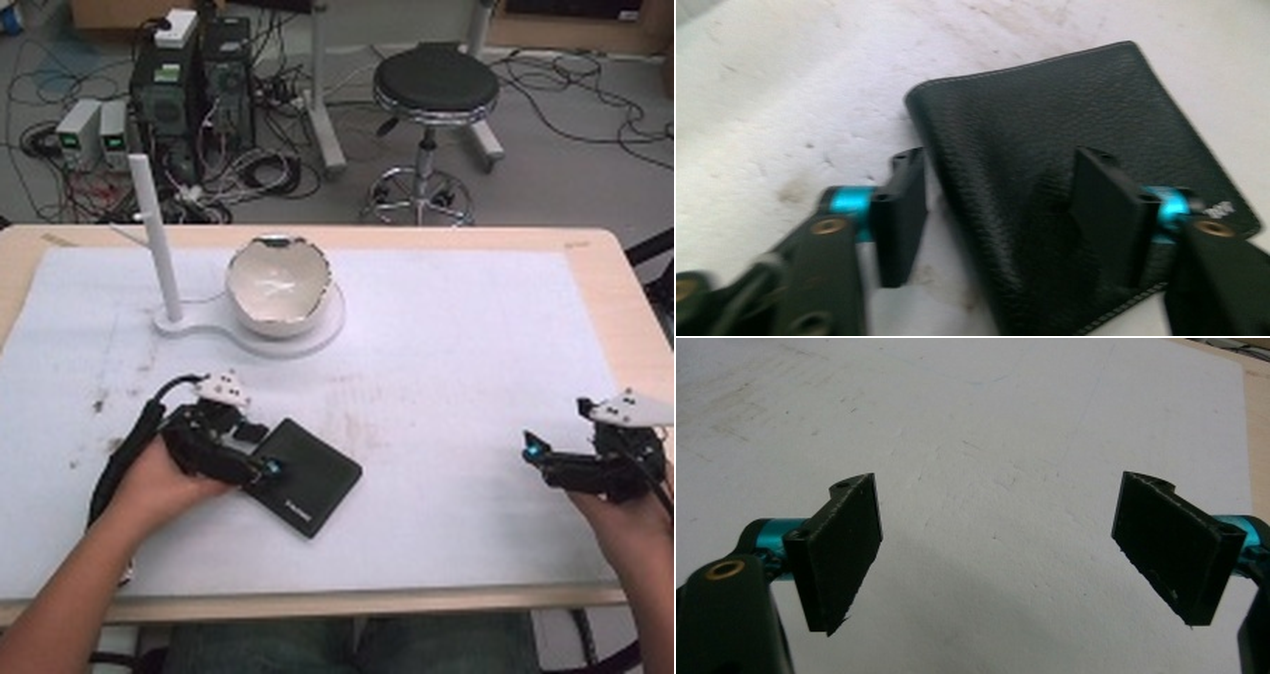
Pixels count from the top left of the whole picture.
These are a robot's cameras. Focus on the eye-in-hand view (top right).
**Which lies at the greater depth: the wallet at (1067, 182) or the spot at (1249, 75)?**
The spot at (1249, 75) is further away.

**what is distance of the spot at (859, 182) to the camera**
The spot at (859, 182) sits about 10.8 centimeters away.

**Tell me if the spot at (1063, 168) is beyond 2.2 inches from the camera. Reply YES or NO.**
YES.

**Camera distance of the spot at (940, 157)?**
Roughly 10.4 centimeters from the viewpoint.

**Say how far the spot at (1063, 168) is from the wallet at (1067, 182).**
Roughly 0.6 centimeters.

